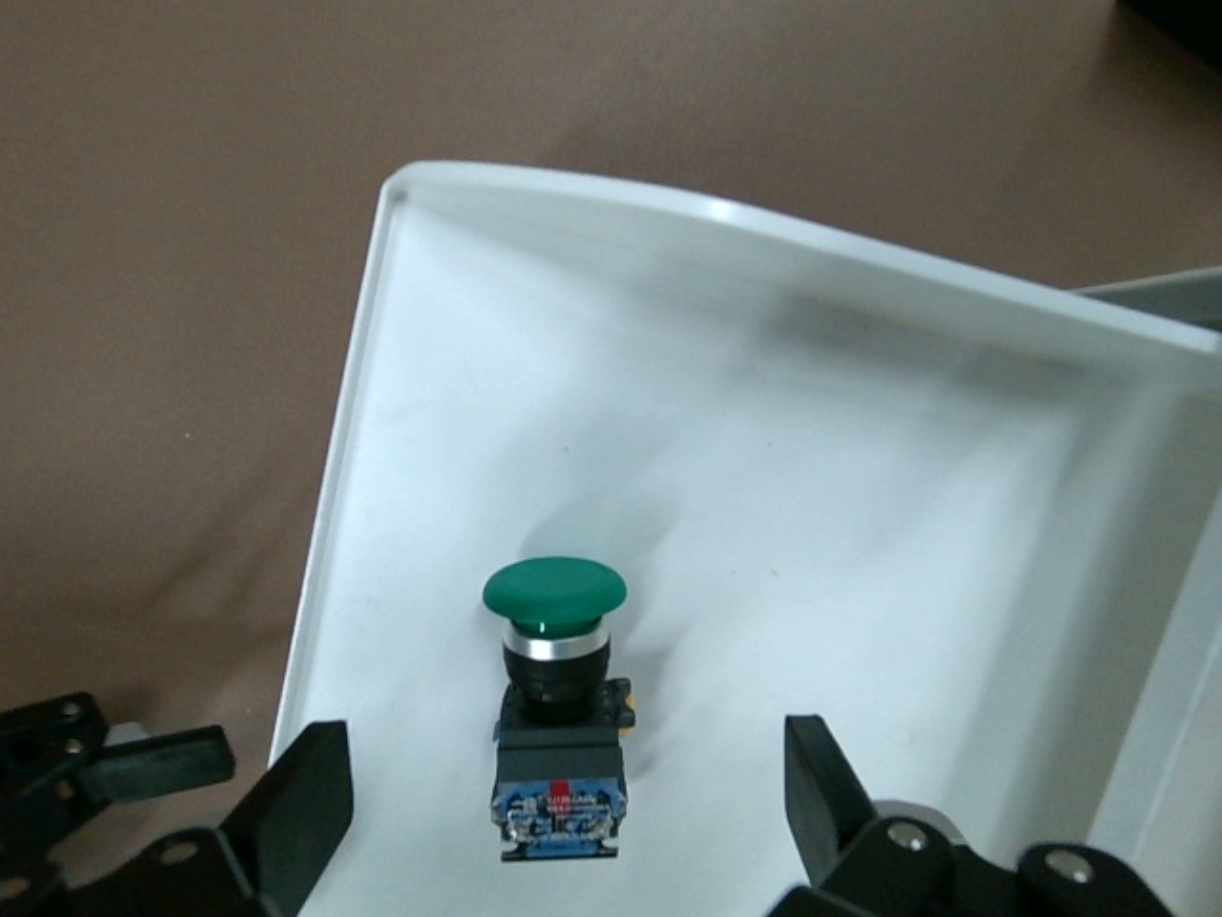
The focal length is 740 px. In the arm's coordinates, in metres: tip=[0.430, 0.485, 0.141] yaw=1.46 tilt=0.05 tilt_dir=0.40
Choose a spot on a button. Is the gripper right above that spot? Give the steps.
Button: pixel (560, 738)
Going straight down, the gripper lands at: (570, 666)
Error right in the image ≈ -0.003 m
Error up in the image ≈ -0.021 m
Image right, in the arm's axes = (cos(yaw), sin(yaw)) = (cos(1.46), sin(1.46)) = (0.111, 0.994)
Image up, in the arm's axes = (-sin(yaw), cos(yaw)) = (-0.994, 0.111)
Move = error right × image right + error up × image up = -0.003 × (0.111, 0.994) + (-0.021) × (-0.994, 0.111) = (0.021, -0.005) m
New position = tip + move = (0.430, 0.485) + (0.021, -0.005) = (0.451, 0.480) m
Distance to move = √(0.021² + (-0.005)²) = 0.022 m
Lined up (within 0.02 m)? 0.022 ≥ 0.02, so no
